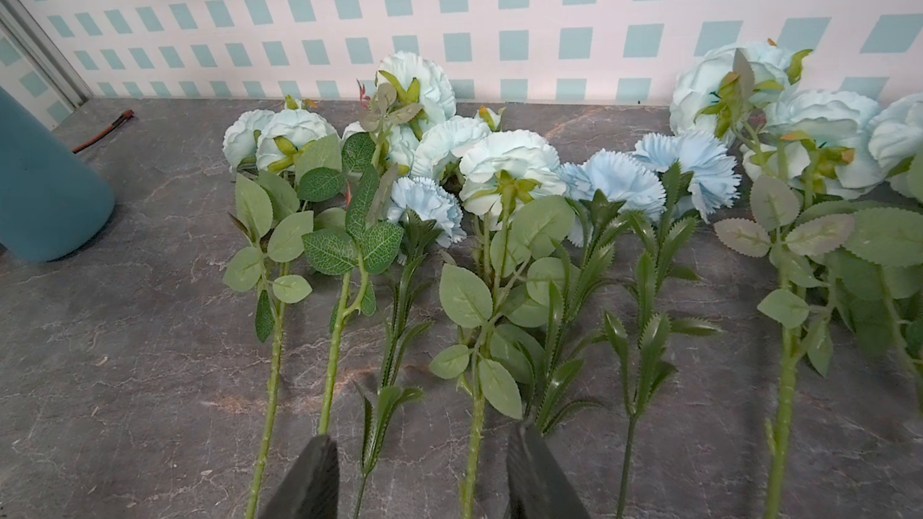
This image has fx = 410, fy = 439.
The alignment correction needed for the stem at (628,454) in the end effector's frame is 113 millimetres right and 110 millimetres down.
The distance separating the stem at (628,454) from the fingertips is 180 millimetres.
